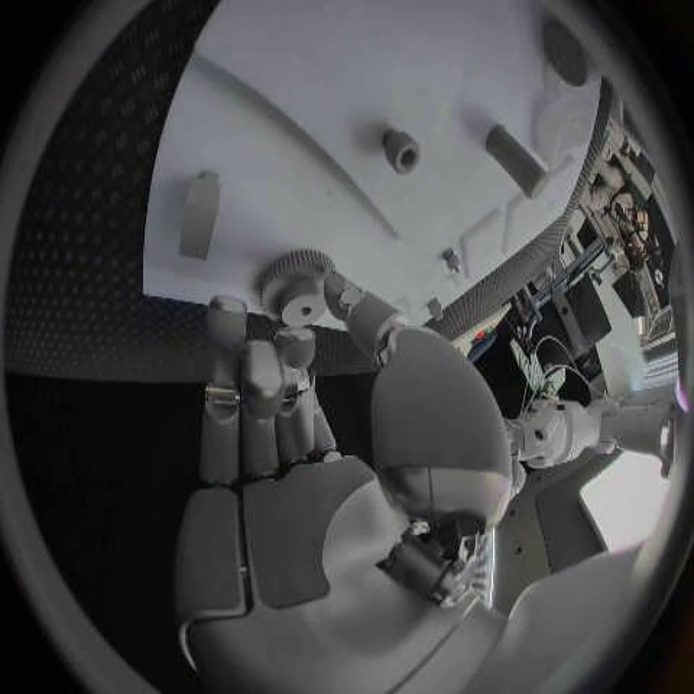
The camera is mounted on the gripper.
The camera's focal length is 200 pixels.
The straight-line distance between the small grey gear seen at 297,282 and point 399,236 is 8 cm.
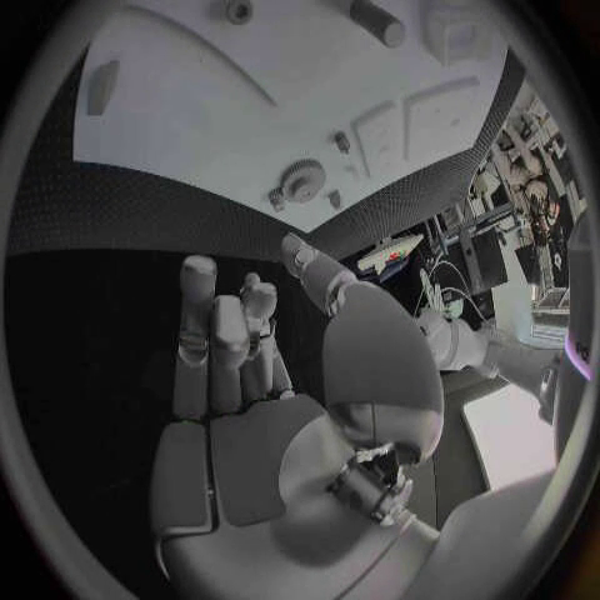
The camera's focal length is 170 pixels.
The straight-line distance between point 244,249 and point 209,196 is 18 cm.
